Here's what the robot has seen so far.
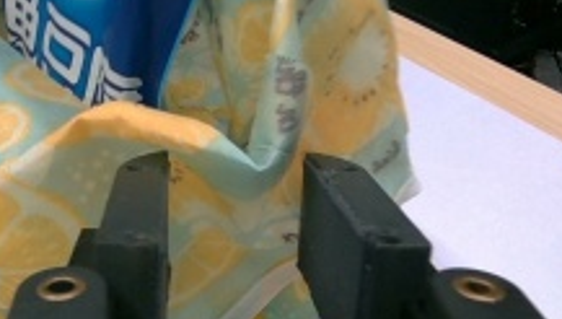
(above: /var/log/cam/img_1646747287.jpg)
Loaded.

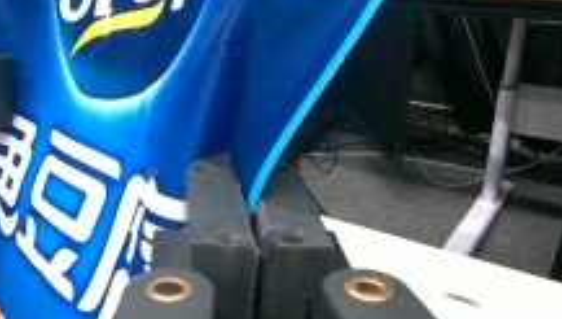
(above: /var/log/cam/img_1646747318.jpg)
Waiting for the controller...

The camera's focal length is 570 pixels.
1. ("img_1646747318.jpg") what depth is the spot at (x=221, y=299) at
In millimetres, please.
Roughly 77 mm from the viewpoint.
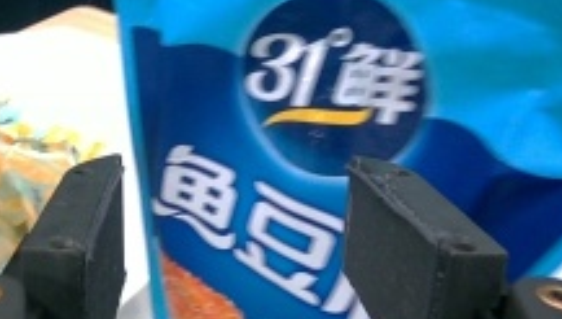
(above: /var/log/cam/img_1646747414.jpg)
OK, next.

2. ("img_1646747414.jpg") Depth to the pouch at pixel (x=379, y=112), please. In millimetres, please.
It's about 190 mm away.
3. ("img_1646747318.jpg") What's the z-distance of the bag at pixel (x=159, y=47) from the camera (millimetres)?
Approximately 121 mm.
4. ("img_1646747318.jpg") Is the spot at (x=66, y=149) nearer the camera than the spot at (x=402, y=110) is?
yes
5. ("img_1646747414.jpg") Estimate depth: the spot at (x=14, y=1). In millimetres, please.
The camera is 1456 mm from the spot at (x=14, y=1).
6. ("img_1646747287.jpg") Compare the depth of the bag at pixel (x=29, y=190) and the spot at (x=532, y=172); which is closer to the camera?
The bag at pixel (x=29, y=190) is closer.
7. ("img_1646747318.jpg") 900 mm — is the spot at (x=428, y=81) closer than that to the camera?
no
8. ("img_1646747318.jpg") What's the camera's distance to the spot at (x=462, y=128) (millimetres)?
Its depth is about 2214 mm.
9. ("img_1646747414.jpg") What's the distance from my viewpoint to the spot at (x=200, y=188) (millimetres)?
Around 227 mm.
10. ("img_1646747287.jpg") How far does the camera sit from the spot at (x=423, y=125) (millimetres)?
440 mm, roughly.
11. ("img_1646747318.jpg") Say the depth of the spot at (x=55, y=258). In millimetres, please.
It's 157 mm away.
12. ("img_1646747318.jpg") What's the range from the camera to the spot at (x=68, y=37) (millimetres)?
Somewhere near 149 mm.
